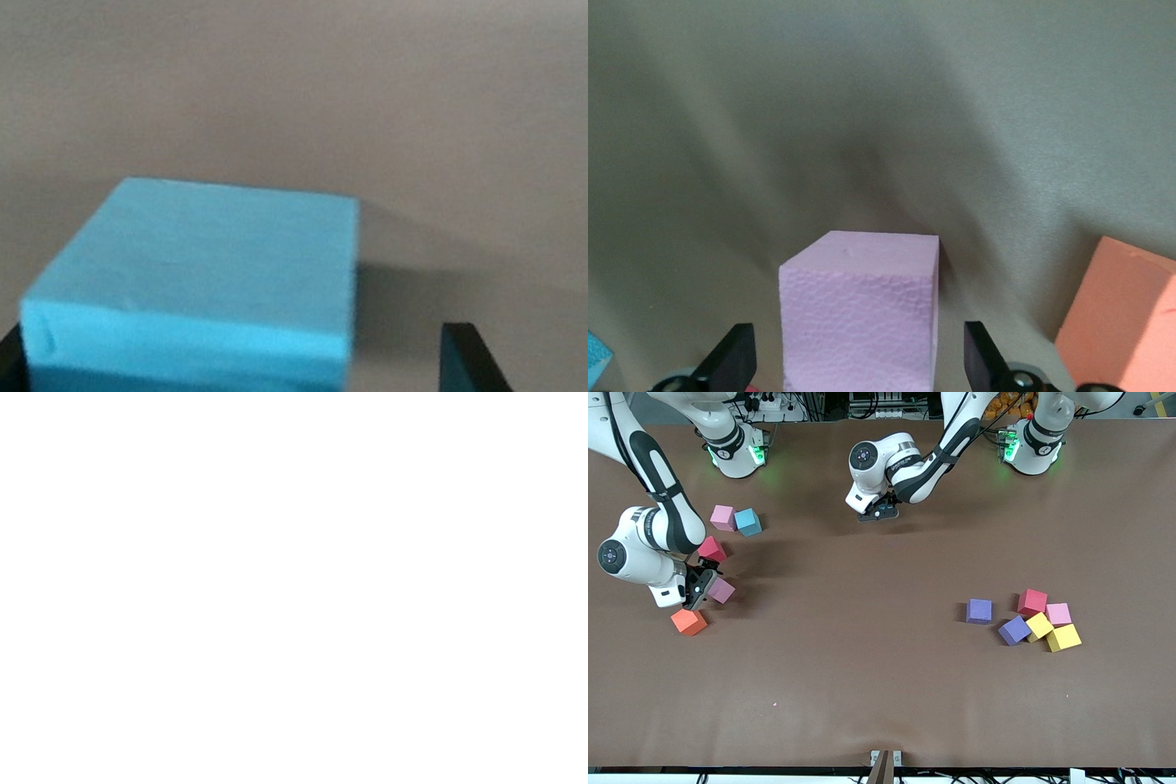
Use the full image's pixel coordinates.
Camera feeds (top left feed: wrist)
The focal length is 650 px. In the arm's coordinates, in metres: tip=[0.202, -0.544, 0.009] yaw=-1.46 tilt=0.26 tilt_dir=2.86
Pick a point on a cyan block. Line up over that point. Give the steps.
Cyan block: pixel (202, 271)
Where the gripper would land: (249, 354)
Offset right in the picture ≈ -0.003 m
Offset up in the picture ≈ 0.042 m
Picture right, in the arm's axes = (cos(yaw), sin(yaw)) = (cos(-1.46), sin(-1.46)) = (0.111, -0.994)
Picture up, in the arm's axes = (-sin(yaw), cos(yaw)) = (0.994, 0.111)
Move = offset right * picture right + offset up * picture up = -0.003 * (0.111, -0.994) + 0.042 * (0.994, 0.111) = (0.041, 0.008) m
Target = tip + move = (0.202, -0.544) + (0.041, 0.008) = (0.243, -0.536) m
Length of the move = sqrt(0.041^2 + 0.008^2) = 0.042 m
Already lined up (within 0.02 m)? 0.042 >= 0.02, so no
